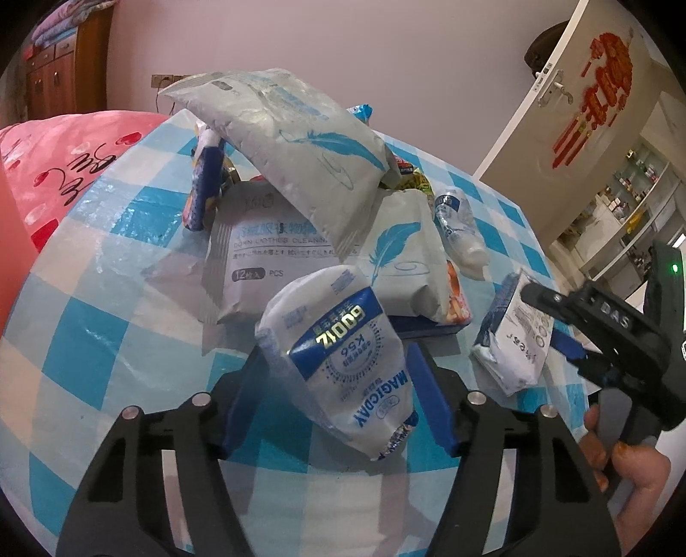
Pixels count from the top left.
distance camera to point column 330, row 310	0.097 m
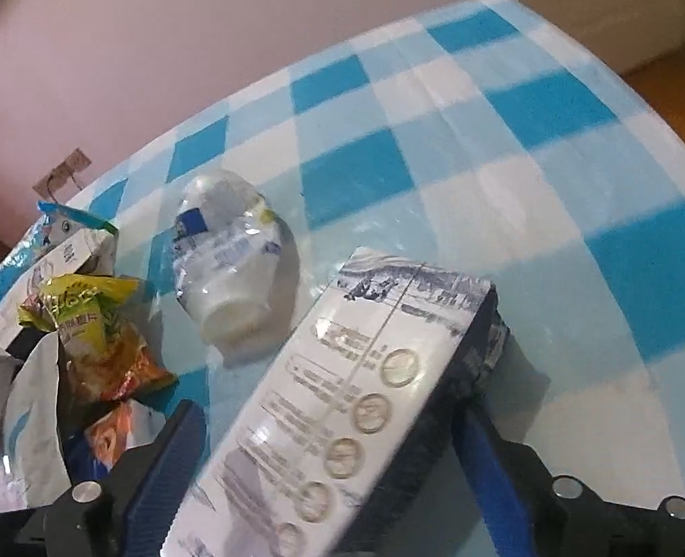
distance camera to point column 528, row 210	0.165 m
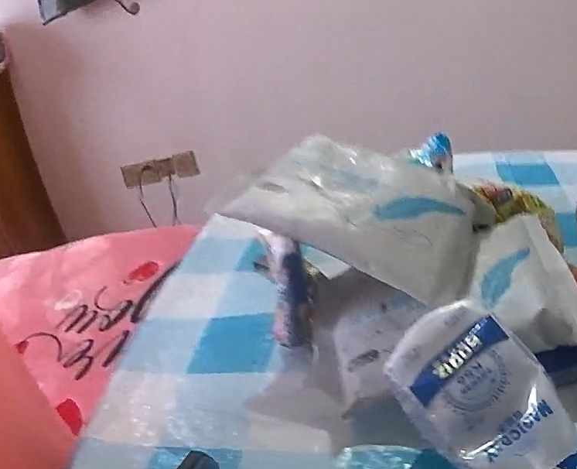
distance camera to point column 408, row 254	0.215 m
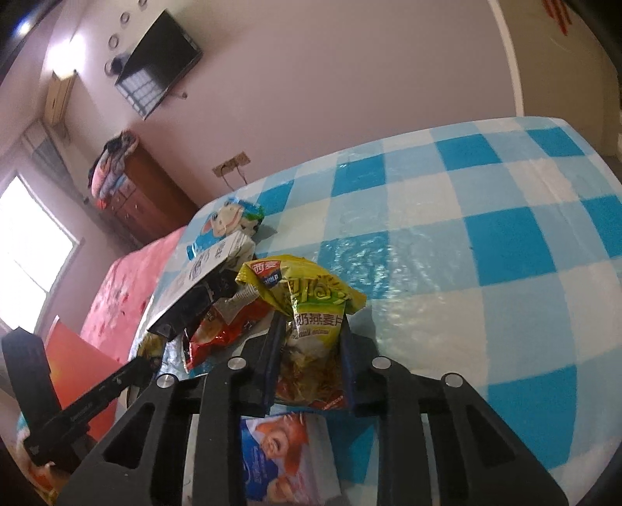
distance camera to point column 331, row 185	0.241 m
